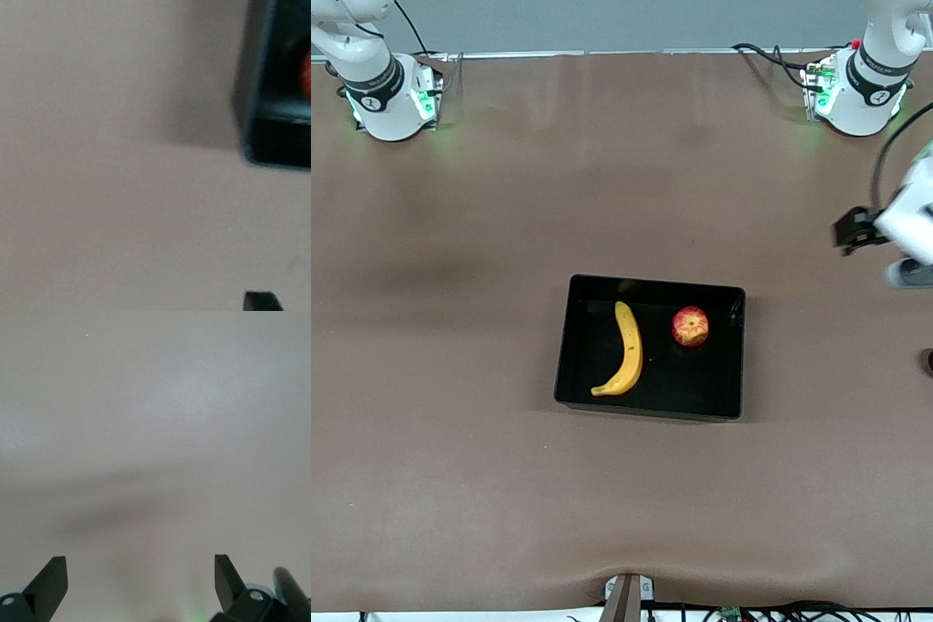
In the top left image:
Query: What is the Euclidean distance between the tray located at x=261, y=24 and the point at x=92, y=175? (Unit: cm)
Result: 22.0cm
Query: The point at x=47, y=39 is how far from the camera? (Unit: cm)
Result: 51.7cm
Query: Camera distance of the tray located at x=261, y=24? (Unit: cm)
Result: 42.8cm
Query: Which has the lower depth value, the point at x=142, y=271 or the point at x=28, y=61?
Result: The point at x=28, y=61
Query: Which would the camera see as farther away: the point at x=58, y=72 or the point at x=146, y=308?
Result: The point at x=146, y=308
